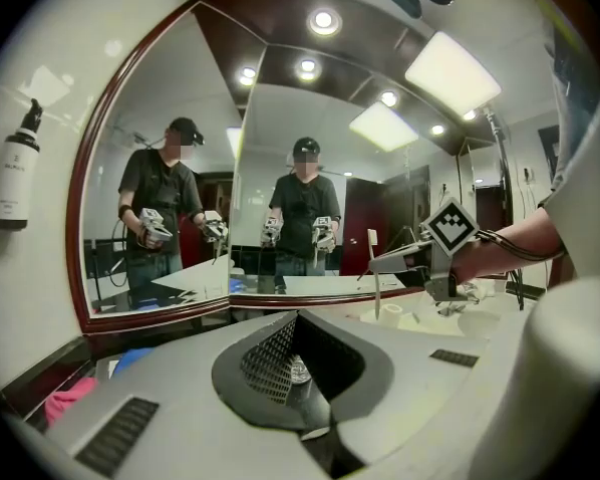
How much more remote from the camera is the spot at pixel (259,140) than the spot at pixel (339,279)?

approximately 48.6 cm

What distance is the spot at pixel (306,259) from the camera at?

approximately 111.8 cm

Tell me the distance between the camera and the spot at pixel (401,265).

approximately 23.0 cm

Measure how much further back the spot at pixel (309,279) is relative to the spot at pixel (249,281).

approximately 16.5 cm

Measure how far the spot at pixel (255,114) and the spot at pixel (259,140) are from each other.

approximately 44.2 cm

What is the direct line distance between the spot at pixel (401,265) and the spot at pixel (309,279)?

approximately 85.5 cm

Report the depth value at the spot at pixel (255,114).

approximately 113.8 cm

